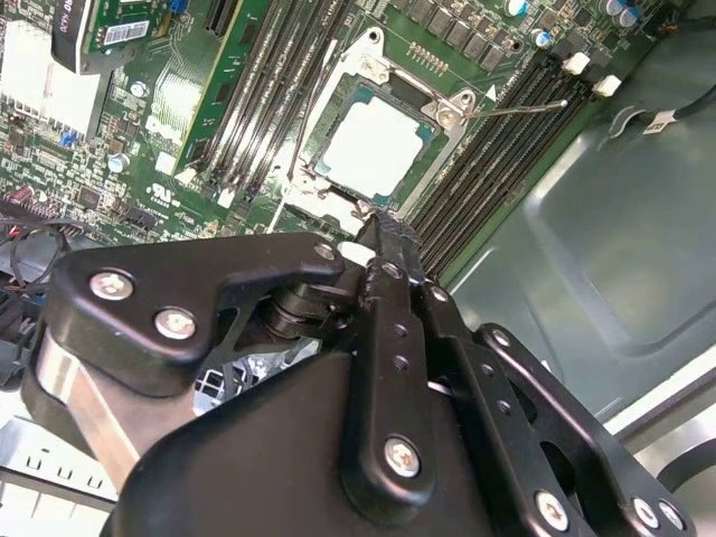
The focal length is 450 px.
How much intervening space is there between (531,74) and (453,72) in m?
0.04

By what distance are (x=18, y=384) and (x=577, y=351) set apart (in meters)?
0.30

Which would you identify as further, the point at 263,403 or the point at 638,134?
the point at 638,134

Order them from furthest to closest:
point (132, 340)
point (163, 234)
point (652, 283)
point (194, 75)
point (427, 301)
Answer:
point (163, 234) → point (194, 75) → point (652, 283) → point (427, 301) → point (132, 340)

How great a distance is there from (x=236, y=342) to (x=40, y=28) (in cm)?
21.5

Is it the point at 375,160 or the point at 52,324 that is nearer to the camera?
the point at 52,324

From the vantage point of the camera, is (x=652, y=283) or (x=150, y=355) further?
(x=652, y=283)

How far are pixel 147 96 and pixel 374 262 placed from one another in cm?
18.1

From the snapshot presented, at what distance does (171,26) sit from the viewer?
213 mm

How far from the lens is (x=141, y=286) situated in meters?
0.07

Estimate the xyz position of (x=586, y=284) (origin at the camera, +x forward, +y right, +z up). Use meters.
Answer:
(0.189, 0.099, -0.008)

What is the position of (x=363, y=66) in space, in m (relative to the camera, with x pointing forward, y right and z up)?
(0.218, 0.004, 0.099)

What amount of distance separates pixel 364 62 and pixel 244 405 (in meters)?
0.20

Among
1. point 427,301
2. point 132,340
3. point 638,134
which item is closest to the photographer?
point 132,340

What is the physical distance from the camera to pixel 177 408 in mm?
68

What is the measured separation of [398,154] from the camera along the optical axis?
237mm

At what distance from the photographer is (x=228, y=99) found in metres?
0.22

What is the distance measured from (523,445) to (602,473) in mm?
26

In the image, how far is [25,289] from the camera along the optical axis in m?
0.27

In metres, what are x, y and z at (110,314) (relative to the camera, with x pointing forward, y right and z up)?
(0.064, -0.036, -0.007)

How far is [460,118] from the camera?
0.23m

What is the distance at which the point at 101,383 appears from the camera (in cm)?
6.6

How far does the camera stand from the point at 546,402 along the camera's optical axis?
103 mm
